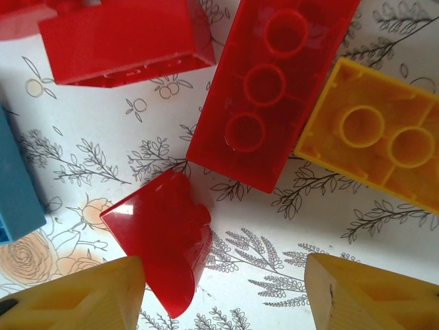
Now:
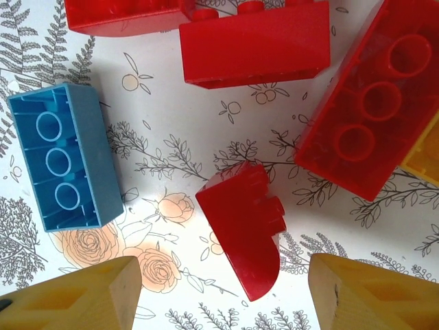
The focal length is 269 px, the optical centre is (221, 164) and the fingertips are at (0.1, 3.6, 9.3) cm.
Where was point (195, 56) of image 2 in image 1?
[60, 54]
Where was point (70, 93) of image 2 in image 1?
out of view
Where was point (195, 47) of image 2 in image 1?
[59, 44]
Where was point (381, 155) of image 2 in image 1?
[274, 143]
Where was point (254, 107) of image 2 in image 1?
[159, 102]
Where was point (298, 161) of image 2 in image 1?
[190, 157]
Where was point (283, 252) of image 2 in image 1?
[211, 251]
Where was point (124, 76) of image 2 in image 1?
[27, 82]
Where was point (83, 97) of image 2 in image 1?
out of view
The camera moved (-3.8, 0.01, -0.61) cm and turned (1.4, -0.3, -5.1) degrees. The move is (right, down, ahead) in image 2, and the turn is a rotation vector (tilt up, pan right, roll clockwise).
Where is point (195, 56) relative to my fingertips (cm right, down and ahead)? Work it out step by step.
Match in image 1: (60, 54)
Lens distortion: small
With the camera's turn undone = (60, 54) rotated by (-1.4, 0.3, 5.1) degrees = (74, 48)
Disparity in x = 74 - 195 = -121 px
Pixels from centre = 74 - 221 = -147 px
Depth = (focal length * move right - pixels from centre * move ahead) / disparity = (269 * (-3.8) - (-147) * (-0.61)) / (-121) = (-1022.2 - 89.67) / (-121) = -1111.87 / (-121) = 9.2 cm
Right of the camera = (x - centre x) * depth / focal length = (195 - 221) * 9.2 / 269 = -0.9 cm
Down from the camera = (y - centre y) * depth / focal length = (56 - 164) * 9.2 / 269 = -3.7 cm
From the fingertips = (right, down, depth) - fingertips = (-0.9, -3.7, 9.2) - (0.1, 3.6, 9.3) = (-1.0, -7.3, -0.1) cm
Between the fingers? no
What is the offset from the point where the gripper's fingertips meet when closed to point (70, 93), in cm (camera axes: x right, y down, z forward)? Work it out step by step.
Match in image 1: out of view, so can't triangulate
Depth ~ 11.1 cm
Right of the camera = (x - centre x) * depth / focal length = (70 - 221) * 11.1 / 269 = -6.2 cm
Down from the camera = (y - centre y) * depth / focal length = (93 - 164) * 11.1 / 269 = -2.9 cm
From the fingertips = (right, down, depth) - fingertips = (-6.2, -2.9, 11.1) - (0.1, 3.6, 9.3) = (-6.3, -6.5, 1.8) cm
Between the fingers? no
